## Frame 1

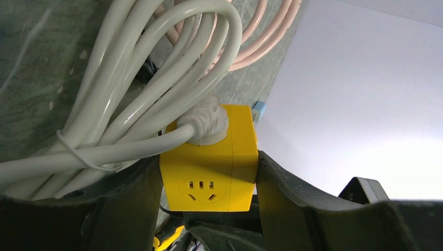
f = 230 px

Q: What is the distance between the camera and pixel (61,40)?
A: 4.0 inches.
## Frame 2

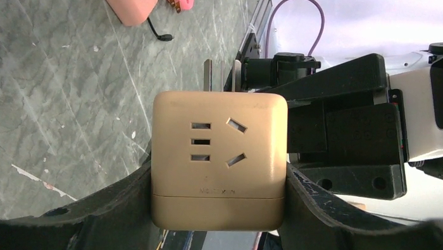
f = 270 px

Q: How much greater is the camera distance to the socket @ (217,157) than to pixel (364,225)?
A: 1.8 inches behind.
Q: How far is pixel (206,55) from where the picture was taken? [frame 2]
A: That's 17.2 inches.
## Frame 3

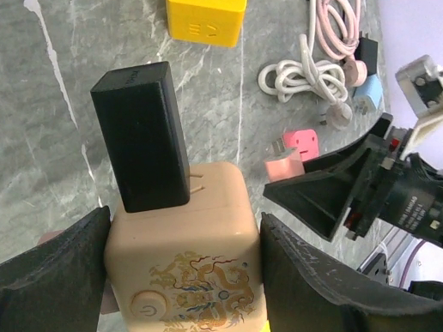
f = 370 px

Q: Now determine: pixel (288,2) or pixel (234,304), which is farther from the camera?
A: Pixel (288,2) is further away.
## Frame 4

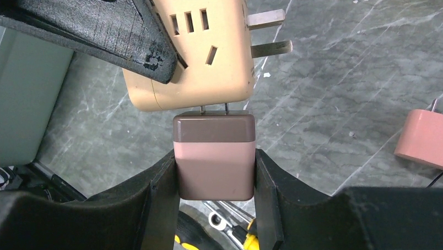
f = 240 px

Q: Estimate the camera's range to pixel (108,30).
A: 3.7 inches from the camera.
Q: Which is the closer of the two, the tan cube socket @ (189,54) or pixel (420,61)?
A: I'd say the tan cube socket @ (189,54).
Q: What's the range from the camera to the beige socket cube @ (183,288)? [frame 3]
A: Maybe 5.1 inches.
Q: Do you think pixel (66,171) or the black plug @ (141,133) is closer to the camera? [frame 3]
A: The black plug @ (141,133) sits closer.
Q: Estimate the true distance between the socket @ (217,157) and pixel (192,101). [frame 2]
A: I get 1.0 inches.
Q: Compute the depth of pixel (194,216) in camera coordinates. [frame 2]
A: 4.3 inches.
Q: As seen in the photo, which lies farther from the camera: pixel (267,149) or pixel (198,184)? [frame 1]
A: The farther one is pixel (267,149).
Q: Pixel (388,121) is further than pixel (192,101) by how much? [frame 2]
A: That's about 2.4 inches.
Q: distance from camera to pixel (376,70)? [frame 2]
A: Estimated at 6.6 inches.
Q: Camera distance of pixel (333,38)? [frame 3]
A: That's 19.6 inches.
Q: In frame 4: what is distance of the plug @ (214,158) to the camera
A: Looks like 4.6 inches.
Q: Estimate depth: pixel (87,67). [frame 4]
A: Maybe 15.6 inches.
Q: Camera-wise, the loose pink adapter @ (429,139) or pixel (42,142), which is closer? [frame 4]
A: That would be the loose pink adapter @ (429,139).
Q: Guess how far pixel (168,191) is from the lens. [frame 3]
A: It's 5.3 inches away.
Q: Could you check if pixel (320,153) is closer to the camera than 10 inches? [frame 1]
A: Nope
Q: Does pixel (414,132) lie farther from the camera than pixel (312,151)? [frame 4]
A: Nope
